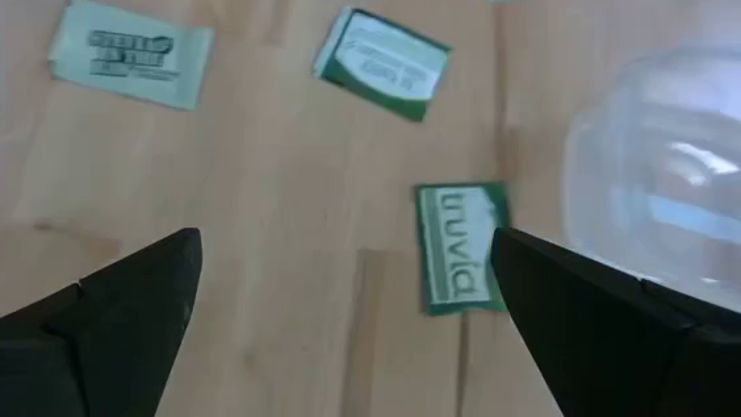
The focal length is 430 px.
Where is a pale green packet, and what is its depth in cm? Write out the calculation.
Location: (126, 54)
Edges: (57, 35), (204, 71)
Apparent span = sqrt((204 - 57)^2 + (71 - 35)^2) = 151 px
Physical span ≈ 6.3 cm
Distance from the camera = focal length * physical span / apparent span = 430 * 6.3 / 151 = 17.9 cm
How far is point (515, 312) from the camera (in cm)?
9.9
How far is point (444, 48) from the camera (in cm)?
19.6
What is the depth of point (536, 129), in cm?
19.0
